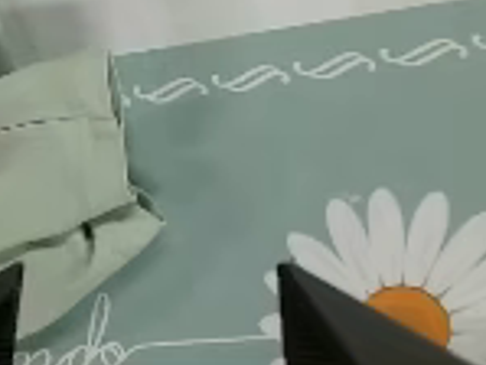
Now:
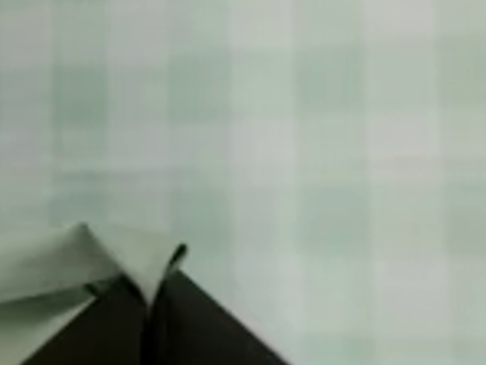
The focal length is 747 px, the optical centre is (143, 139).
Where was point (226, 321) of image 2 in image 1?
on the gripper
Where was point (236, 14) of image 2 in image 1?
out of view
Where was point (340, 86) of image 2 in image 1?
out of view
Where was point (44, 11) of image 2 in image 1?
out of view
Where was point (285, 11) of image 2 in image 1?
out of view
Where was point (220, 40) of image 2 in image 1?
out of view
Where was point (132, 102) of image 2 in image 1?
out of view
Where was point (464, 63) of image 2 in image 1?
out of view
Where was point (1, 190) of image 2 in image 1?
out of view
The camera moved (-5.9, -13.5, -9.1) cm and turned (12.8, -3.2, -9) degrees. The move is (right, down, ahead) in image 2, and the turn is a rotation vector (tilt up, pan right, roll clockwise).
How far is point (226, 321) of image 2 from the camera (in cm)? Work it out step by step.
In image 1: it moves with the camera, so can't triangulate
Depth ≈ 15.2 cm
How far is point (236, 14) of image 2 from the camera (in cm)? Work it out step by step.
In image 1: out of view, so can't triangulate
Depth ≈ 46.6 cm
